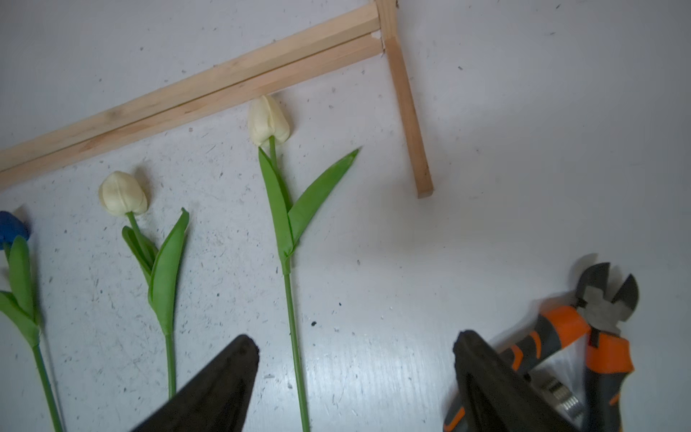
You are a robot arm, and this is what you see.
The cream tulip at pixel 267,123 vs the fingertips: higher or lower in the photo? The cream tulip at pixel 267,123 is higher in the photo.
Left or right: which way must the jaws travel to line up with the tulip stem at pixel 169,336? Hmm, left.
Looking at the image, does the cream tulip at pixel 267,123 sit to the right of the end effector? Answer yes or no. No
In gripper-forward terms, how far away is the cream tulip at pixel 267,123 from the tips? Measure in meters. About 0.168 m along the axis.
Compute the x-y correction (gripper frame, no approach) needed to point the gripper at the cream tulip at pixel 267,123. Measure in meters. The gripper should go 0.078 m left and 0.056 m up.
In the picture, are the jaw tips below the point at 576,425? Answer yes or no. No.
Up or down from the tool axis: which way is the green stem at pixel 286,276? In gripper coordinates, the vertical direction toward the green stem at pixel 286,276 is down.
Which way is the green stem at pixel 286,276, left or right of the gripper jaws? Should be left.
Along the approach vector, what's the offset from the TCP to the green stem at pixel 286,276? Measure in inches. The green stem at pixel 286,276 is 4.2 in ahead.
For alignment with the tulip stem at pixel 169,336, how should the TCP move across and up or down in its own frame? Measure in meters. To center the tulip stem at pixel 169,336 on the tool axis, the gripper moves 0.184 m left and 0.125 m down.
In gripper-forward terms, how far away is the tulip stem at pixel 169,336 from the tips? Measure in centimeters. Still 10.0 cm.
